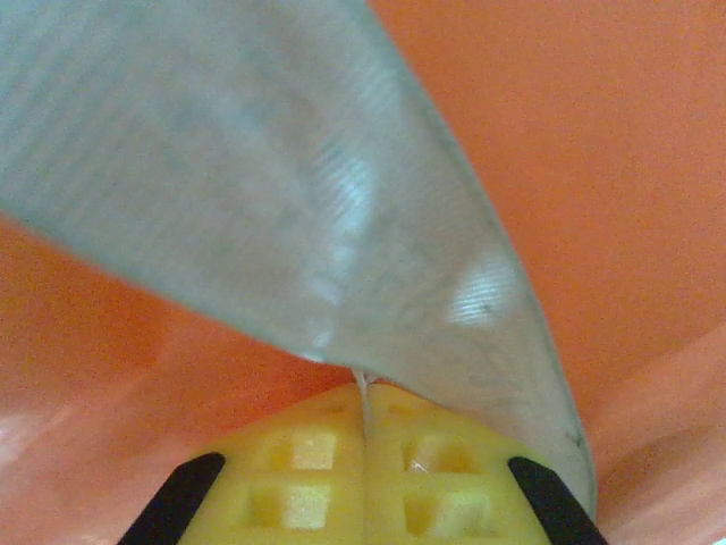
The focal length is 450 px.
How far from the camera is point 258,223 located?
78 mm

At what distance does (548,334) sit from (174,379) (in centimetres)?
8.4

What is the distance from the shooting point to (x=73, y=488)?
90mm

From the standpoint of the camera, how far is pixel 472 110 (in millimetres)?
75

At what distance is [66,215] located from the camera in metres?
0.067

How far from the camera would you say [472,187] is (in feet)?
0.283

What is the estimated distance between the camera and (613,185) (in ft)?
0.306

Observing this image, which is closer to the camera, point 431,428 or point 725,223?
point 431,428

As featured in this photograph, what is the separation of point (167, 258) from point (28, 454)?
4.8 centimetres

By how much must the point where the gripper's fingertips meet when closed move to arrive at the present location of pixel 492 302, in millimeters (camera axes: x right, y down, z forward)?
(28, -23, 2)

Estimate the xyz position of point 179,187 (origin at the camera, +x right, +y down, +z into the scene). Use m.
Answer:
(-0.030, -0.013, 0.072)

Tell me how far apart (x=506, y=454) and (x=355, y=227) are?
0.148 feet

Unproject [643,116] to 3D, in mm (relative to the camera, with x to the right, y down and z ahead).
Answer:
(56, -30, 87)

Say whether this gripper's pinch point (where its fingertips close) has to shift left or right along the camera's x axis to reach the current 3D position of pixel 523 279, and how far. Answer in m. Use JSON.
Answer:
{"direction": "right", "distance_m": 0.035}

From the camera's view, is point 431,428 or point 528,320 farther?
point 528,320

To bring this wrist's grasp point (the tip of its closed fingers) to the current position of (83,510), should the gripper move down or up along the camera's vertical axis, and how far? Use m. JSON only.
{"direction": "down", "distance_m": 0.021}

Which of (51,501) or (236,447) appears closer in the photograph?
(236,447)

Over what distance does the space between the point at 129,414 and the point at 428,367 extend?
61 mm

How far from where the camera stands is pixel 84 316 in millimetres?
73

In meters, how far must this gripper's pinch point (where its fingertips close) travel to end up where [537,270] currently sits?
0.048

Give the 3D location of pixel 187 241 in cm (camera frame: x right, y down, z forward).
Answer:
(-2.9, -0.5, 7.5)

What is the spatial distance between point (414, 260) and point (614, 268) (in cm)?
5.2

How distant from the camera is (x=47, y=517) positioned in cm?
9.1

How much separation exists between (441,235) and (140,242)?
0.054m

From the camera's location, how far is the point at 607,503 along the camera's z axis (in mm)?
137
